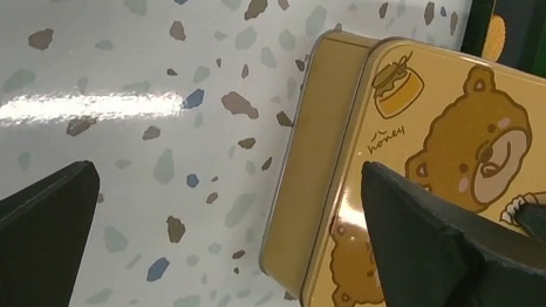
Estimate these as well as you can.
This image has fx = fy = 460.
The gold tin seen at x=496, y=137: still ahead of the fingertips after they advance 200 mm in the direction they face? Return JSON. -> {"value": false}
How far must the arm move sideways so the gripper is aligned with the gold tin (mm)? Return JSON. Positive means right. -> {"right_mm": 158}
